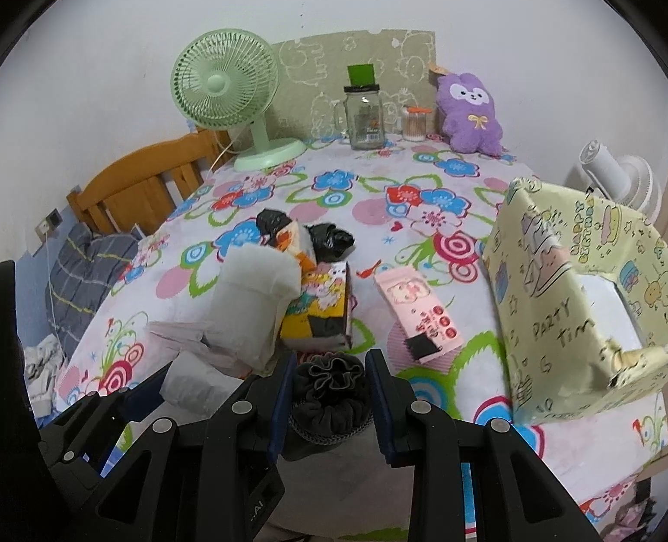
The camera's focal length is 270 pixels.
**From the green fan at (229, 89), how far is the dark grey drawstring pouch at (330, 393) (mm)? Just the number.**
489

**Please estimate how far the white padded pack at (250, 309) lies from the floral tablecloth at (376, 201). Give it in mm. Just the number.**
229

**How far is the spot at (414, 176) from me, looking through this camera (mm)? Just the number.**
391

